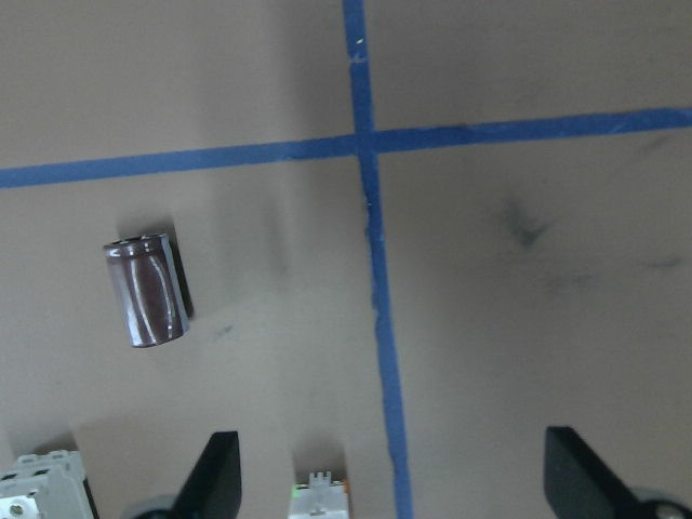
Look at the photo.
so is the capacitor left of the tool tip or what
Format: JSON
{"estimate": true}
Gripper vs the capacitor in the camera picture: move up or move down to point straight at it? Format: JSON
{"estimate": "up"}
How much more must the gripper move forward for its fingers to be level with the capacitor in centimeters? Roughly is fine. Format: JSON
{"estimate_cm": 8}
